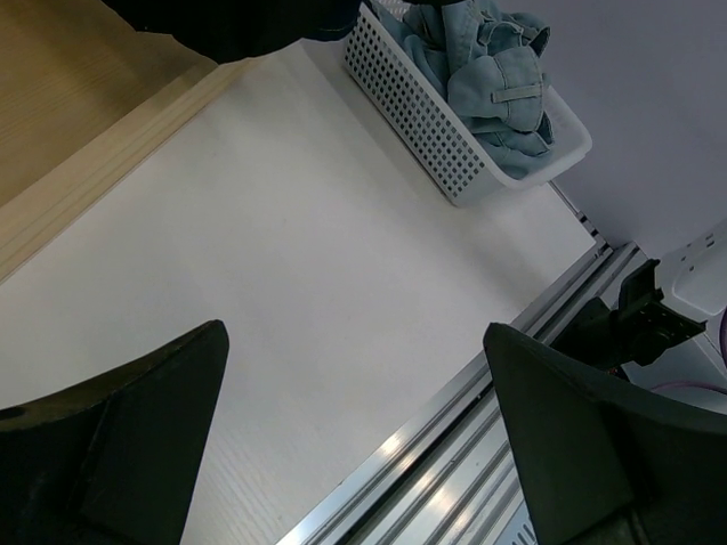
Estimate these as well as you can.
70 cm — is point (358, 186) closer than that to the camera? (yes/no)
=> yes
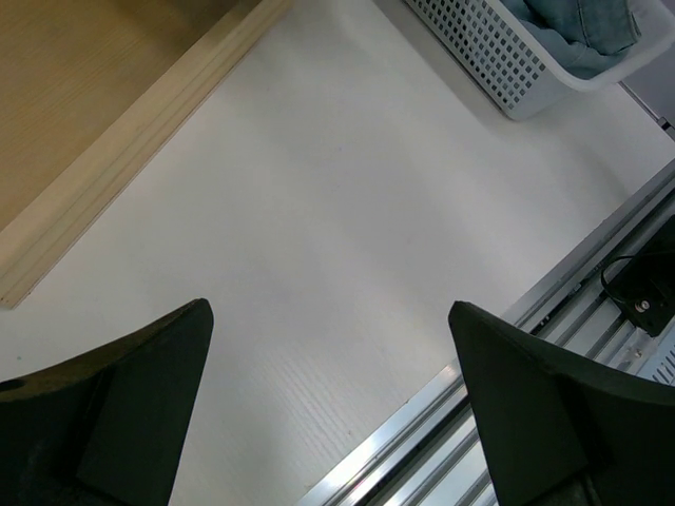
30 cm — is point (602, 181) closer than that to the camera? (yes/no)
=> no
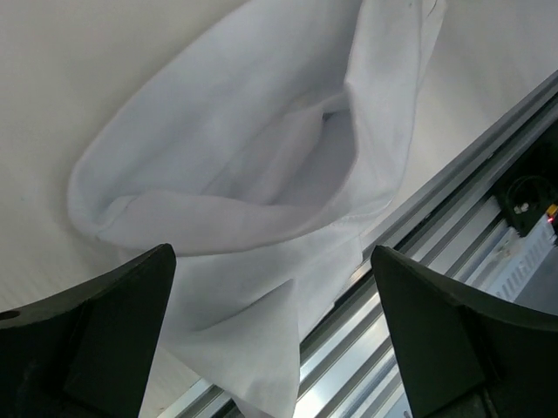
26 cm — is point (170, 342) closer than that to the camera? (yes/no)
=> yes
